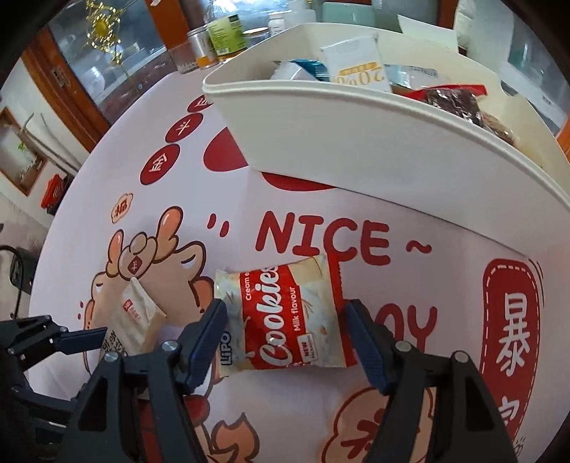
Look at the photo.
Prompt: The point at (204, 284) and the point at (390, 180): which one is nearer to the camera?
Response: point at (390, 180)

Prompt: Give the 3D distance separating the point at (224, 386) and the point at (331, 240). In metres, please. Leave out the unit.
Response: 0.121

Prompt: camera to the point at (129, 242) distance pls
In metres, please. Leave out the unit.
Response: 0.173

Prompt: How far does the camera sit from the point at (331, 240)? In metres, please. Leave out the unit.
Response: 0.144

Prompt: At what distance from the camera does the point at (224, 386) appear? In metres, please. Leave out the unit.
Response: 0.114

